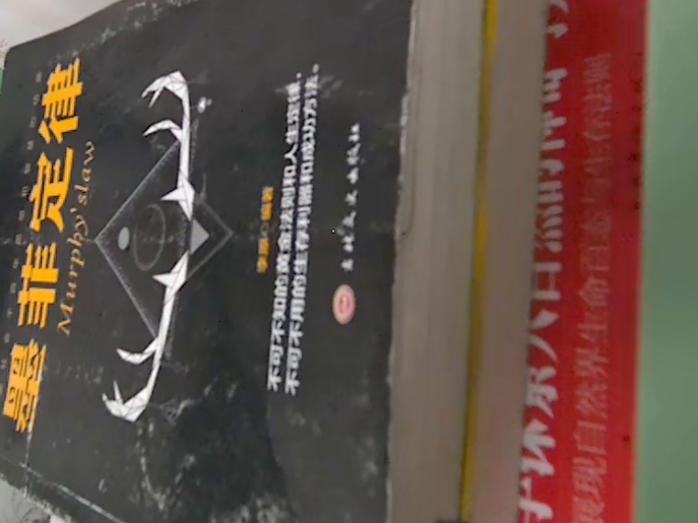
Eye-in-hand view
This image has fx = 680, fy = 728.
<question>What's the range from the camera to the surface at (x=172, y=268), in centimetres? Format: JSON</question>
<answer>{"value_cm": 16.6}</answer>
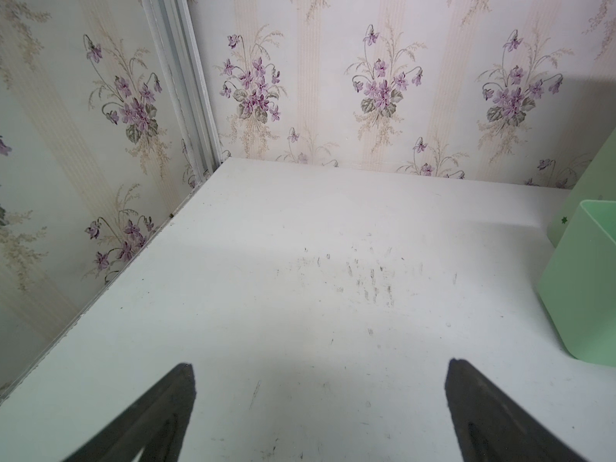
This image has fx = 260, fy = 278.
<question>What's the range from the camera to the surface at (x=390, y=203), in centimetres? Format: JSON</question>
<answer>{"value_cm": 39.1}</answer>
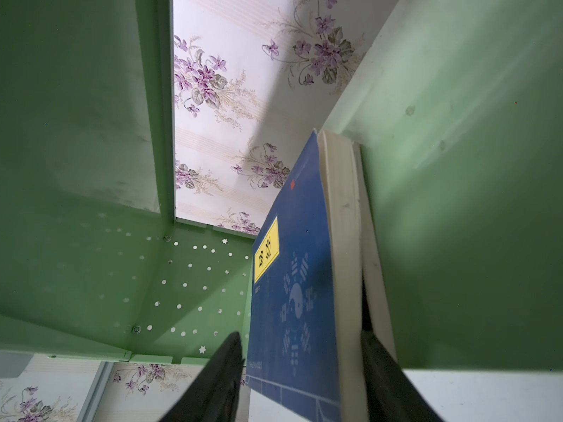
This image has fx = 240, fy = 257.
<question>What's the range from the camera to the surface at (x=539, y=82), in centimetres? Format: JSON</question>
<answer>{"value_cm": 6.6}</answer>
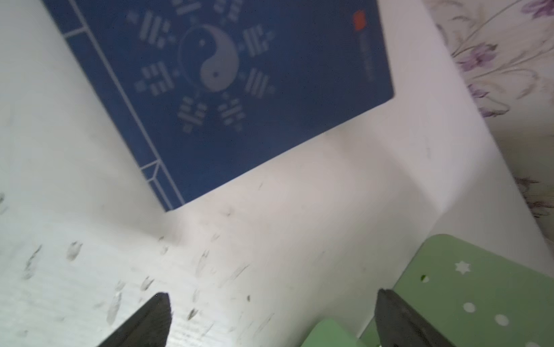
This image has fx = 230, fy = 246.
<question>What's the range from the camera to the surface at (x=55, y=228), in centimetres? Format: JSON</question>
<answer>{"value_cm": 9.5}</answer>
